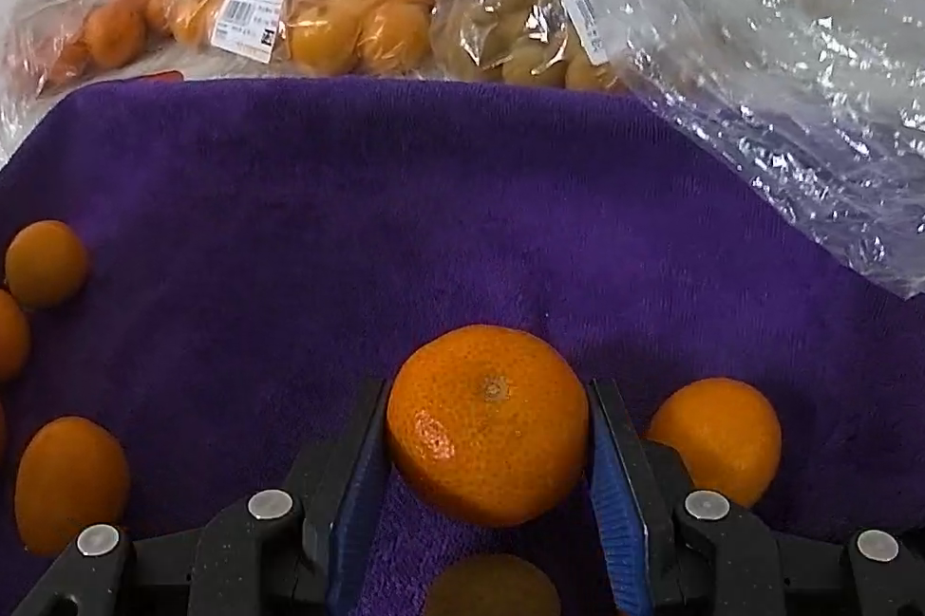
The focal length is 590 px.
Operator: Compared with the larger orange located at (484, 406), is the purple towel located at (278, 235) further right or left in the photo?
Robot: left
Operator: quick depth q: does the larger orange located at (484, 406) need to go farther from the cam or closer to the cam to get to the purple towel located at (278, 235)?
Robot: farther
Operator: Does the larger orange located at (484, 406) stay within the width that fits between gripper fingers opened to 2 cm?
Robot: no
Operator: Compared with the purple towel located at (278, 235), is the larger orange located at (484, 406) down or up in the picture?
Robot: down
